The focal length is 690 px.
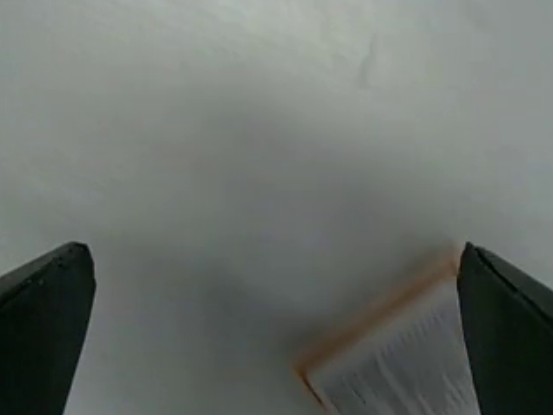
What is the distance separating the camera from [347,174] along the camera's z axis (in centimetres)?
22.3

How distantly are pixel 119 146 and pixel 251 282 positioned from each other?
62 millimetres

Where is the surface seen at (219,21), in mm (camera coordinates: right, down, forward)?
(-18, -58, 213)

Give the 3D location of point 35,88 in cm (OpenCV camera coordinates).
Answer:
(-7.6, -3.8, 21.7)

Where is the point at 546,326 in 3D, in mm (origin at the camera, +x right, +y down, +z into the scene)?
(39, 17, 97)

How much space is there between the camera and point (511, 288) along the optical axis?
11.5 cm

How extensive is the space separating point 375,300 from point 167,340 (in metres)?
0.071

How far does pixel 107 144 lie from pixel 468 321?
5.12 inches

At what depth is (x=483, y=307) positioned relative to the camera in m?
0.130

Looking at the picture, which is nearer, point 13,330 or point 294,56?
point 13,330

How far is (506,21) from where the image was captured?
0.700ft

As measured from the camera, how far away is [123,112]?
219 mm

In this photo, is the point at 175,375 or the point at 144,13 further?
the point at 175,375

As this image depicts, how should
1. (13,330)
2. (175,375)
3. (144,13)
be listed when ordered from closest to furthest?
(13,330) < (144,13) < (175,375)

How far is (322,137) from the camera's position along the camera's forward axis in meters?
0.221

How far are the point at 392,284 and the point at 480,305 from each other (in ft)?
0.310

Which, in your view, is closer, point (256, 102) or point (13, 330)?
point (13, 330)

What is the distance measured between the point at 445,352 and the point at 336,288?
4.2cm

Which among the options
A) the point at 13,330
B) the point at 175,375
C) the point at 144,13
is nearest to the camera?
the point at 13,330

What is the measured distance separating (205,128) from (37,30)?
60 mm

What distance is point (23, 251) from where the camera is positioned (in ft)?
0.749

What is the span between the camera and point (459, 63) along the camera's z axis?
216 mm

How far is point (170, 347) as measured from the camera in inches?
9.22
